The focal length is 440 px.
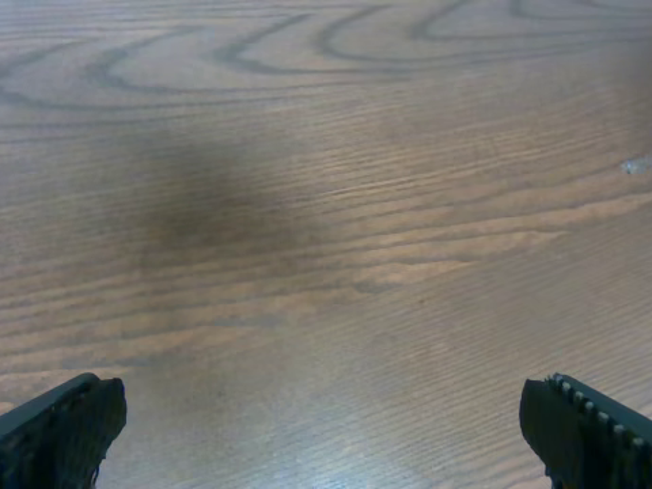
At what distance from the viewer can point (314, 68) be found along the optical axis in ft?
1.360

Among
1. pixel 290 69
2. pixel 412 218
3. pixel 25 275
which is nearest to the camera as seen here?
pixel 25 275

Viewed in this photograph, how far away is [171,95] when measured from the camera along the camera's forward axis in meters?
0.377

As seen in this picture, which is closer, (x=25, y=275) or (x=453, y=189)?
(x=25, y=275)

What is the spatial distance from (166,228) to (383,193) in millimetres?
179

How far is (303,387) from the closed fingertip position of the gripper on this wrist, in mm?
227

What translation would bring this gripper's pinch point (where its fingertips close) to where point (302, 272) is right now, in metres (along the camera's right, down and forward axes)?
(-0.017, -0.012, 0.246)

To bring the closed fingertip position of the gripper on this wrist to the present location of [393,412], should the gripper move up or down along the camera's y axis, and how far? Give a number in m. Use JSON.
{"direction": "down", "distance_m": 0.087}

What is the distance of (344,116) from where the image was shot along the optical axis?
40.1cm

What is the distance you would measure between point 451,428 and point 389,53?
13.59 inches

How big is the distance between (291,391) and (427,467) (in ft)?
0.357

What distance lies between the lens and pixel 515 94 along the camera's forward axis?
44.9cm

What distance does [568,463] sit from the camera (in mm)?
81

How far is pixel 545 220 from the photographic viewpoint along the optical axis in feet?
1.309

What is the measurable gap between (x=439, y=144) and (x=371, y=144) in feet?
0.216

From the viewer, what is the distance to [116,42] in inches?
15.20

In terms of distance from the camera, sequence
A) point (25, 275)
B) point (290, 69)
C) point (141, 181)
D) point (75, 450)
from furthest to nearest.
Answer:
point (290, 69)
point (141, 181)
point (25, 275)
point (75, 450)

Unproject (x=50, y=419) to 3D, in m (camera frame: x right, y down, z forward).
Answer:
(-0.046, 0.029, 0.073)

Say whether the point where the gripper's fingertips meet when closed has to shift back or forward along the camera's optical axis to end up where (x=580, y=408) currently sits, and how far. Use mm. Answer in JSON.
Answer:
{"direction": "back", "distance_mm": 18}

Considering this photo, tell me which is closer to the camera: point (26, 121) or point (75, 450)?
point (75, 450)

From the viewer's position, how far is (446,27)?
46.5cm

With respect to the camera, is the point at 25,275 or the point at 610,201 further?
the point at 610,201

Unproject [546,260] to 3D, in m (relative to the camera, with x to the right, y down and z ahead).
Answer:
(0.193, 0.014, 0.384)

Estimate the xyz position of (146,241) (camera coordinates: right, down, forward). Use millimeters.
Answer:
(-134, -3, 328)

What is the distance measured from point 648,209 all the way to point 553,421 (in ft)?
1.449

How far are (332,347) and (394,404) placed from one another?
0.061 meters

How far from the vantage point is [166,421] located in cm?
28.8
